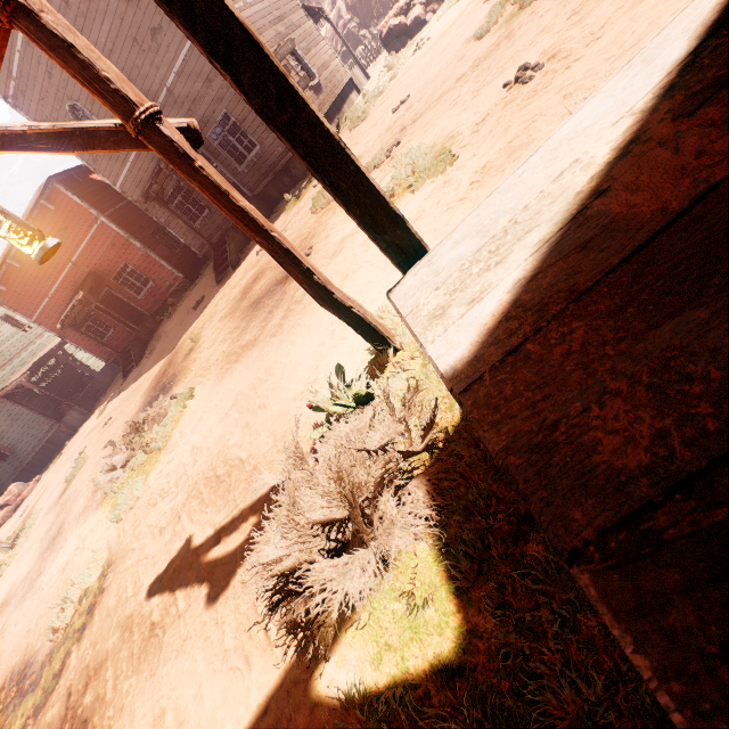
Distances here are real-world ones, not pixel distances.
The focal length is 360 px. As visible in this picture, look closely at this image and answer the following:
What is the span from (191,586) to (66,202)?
1965 cm

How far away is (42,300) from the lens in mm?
18938

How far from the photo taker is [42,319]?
64.3 feet

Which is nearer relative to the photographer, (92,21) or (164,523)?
(164,523)

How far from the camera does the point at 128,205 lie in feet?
60.7

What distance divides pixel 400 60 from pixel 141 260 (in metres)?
14.5

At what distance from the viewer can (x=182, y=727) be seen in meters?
2.37

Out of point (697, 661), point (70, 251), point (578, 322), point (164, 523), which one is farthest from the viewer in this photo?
point (70, 251)

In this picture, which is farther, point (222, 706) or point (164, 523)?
point (164, 523)

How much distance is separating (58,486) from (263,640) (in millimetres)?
14007

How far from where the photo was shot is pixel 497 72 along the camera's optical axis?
5656mm

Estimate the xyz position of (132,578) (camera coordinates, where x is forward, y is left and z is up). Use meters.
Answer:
(4.23, 2.69, -2.48)

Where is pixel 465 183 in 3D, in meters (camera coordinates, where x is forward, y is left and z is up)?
(4.07, -1.13, 2.02)

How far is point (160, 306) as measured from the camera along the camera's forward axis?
19.8 m

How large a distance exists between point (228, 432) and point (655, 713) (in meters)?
4.54

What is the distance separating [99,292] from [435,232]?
68.7ft

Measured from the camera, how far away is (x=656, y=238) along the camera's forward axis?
81 cm

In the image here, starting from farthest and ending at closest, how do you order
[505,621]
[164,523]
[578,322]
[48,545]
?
[48,545] > [164,523] > [505,621] > [578,322]

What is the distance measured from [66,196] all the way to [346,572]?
21064 millimetres

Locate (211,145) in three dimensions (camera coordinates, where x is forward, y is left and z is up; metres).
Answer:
(13.52, 5.68, 8.13)

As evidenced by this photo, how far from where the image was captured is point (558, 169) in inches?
49.1

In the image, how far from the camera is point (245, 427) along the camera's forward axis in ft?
14.7

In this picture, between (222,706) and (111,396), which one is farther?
(111,396)
